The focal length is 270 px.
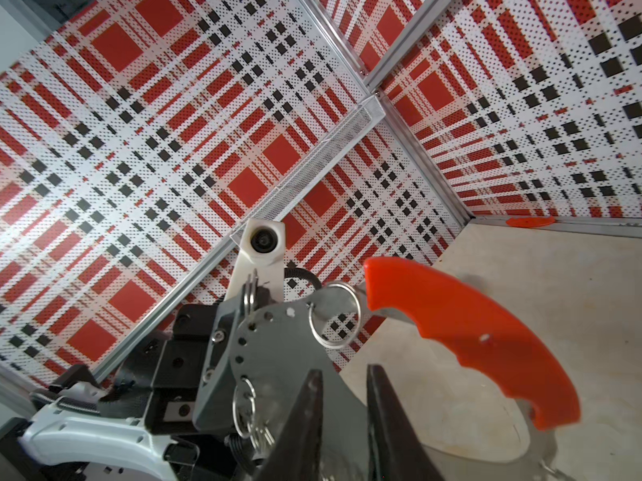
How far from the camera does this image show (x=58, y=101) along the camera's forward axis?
0.606 metres

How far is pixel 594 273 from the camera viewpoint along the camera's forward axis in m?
0.385

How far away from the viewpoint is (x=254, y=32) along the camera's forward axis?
651mm

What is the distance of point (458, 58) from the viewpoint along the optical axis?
1.519 feet

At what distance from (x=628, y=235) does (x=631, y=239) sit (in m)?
0.019

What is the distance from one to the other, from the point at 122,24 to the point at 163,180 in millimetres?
313

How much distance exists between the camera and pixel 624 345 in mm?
303

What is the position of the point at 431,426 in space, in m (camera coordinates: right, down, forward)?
(0.180, 0.280, 0.423)

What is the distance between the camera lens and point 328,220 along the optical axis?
734 millimetres

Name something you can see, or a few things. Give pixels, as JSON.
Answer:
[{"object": "red stretch", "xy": [475, 333]}]

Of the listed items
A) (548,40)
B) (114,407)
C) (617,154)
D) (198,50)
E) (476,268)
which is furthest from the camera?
(198,50)

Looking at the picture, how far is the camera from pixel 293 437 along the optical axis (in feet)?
0.214

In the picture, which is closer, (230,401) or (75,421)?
(230,401)

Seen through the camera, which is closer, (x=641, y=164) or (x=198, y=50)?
(x=641, y=164)

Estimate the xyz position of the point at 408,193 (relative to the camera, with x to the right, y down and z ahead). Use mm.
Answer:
(262, -131, 768)

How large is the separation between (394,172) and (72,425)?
2.433 feet

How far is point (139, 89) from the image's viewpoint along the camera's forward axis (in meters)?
0.627

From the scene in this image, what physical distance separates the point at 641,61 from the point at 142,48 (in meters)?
0.862
